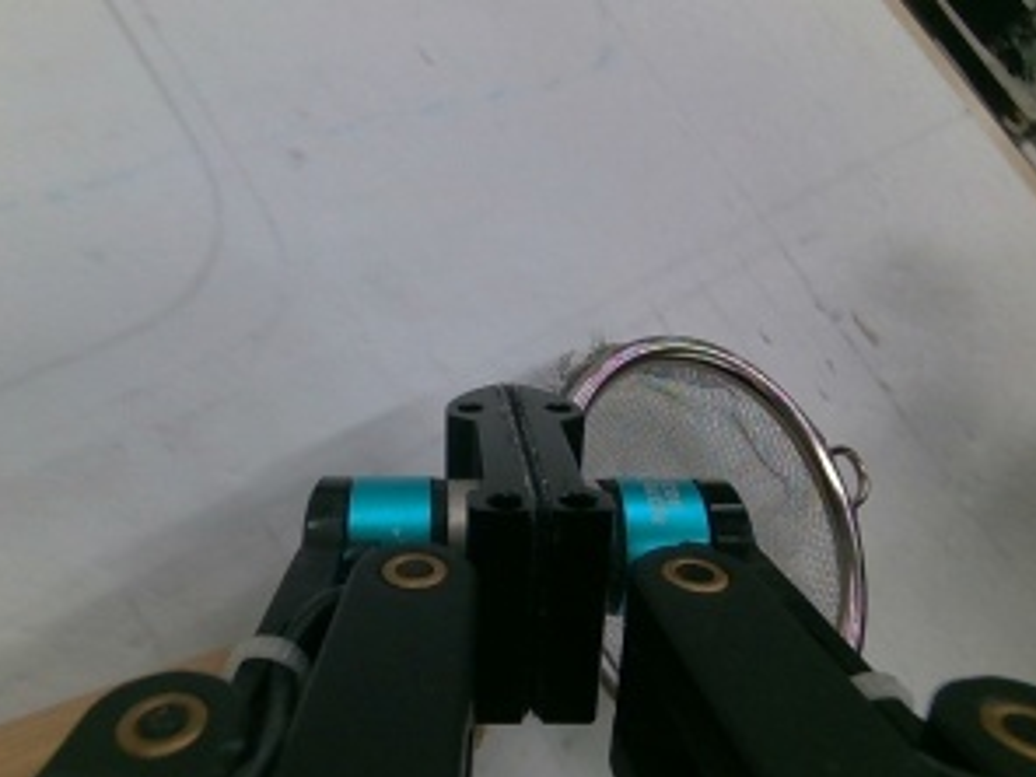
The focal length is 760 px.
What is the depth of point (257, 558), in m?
0.101
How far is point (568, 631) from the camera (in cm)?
7.2
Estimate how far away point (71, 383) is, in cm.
9.9
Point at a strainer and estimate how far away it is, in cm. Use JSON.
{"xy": [694, 418], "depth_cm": 14.9}
